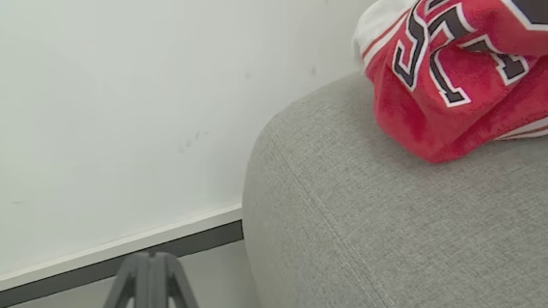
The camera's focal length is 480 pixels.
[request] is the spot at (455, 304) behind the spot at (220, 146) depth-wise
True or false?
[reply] False.
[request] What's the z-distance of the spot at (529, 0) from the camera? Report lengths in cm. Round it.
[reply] ~26 cm.
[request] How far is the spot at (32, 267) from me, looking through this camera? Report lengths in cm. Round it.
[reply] ~70 cm.
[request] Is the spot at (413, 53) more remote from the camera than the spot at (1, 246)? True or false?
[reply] False.
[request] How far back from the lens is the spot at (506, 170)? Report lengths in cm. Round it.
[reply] ~29 cm.
